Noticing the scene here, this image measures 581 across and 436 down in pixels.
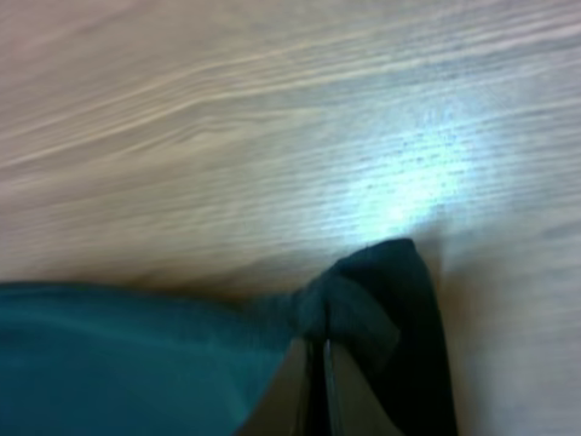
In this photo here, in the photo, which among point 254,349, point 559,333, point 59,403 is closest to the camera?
point 559,333

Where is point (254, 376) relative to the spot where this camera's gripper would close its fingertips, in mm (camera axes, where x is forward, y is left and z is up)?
(135, 27, -57)

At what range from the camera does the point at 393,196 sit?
207 millimetres

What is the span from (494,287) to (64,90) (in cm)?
31.2

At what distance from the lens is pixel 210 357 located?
0.786 ft

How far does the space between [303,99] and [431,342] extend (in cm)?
15.0

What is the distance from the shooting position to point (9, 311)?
295 millimetres

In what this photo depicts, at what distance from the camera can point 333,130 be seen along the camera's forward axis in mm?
220

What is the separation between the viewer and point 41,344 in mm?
291

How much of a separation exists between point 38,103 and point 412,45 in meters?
0.270

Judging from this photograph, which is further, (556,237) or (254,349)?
(254,349)

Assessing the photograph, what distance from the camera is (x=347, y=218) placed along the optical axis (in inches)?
8.51

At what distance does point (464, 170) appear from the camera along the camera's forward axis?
0.639ft

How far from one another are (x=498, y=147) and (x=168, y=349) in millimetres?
223

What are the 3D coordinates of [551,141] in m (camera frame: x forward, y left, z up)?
(0.181, -0.127, 0.037)

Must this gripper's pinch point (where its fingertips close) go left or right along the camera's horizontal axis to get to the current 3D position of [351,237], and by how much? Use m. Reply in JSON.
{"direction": "right", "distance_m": 0.028}

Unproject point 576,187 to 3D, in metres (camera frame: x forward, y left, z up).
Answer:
(0.176, -0.136, 0.015)

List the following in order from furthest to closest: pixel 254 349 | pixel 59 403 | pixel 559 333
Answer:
pixel 59 403, pixel 254 349, pixel 559 333

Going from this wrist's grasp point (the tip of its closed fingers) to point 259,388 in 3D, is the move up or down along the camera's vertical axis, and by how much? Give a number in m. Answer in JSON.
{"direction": "down", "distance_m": 0.065}

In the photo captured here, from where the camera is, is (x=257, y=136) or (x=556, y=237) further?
(x=257, y=136)

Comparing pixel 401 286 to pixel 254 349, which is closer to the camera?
pixel 401 286

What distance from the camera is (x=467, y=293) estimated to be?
19.3 cm

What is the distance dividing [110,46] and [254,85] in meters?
0.118

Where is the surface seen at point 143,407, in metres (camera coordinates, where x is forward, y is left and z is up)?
(0.264, 0.096, -0.125)

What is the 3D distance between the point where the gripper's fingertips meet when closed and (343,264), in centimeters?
12.1

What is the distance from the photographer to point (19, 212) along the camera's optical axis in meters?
0.306

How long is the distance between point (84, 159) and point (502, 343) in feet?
0.944
